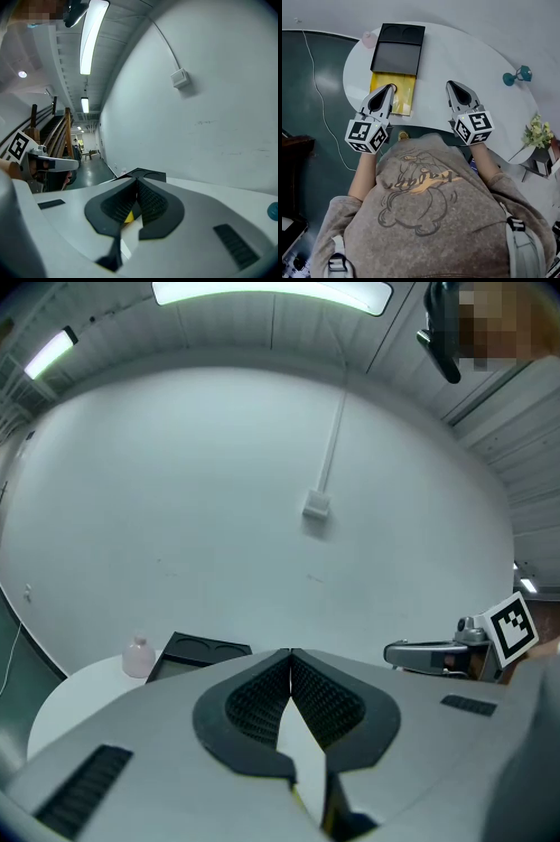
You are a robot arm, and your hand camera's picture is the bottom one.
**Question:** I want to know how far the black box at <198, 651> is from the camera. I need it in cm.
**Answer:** 33.4

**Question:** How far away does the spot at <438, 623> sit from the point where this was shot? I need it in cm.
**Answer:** 62.2

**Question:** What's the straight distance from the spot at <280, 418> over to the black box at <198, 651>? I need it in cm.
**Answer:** 92.9

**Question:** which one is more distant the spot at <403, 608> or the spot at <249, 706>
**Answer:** spot at <403, 608>

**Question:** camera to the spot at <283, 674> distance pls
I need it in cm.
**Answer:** 9.4

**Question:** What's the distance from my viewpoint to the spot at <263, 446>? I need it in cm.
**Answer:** 62.0

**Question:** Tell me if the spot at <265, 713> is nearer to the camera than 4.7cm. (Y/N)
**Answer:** N

